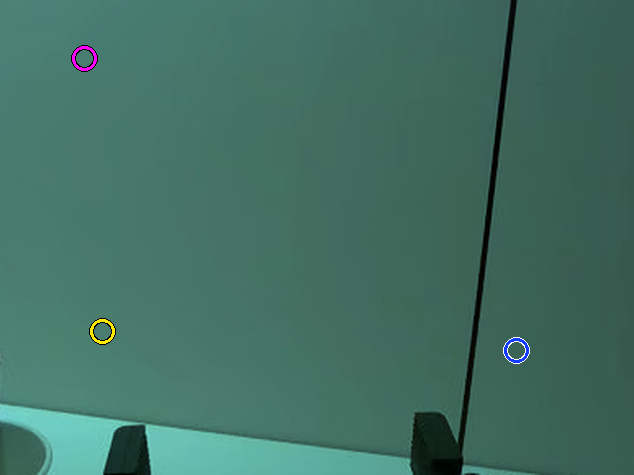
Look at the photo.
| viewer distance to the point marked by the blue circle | 48.9 centimeters |
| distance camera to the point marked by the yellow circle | 51.9 centimeters |
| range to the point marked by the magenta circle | 47.2 centimeters |
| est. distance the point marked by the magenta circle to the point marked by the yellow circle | 21.8 centimeters |
